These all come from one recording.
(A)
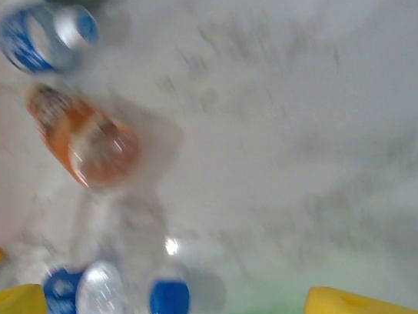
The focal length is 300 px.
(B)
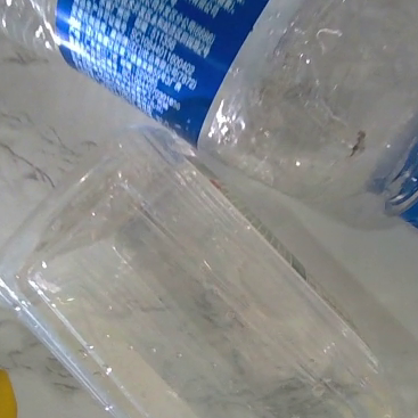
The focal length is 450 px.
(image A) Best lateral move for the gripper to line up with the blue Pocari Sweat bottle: left.
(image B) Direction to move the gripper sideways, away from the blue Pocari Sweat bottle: left.
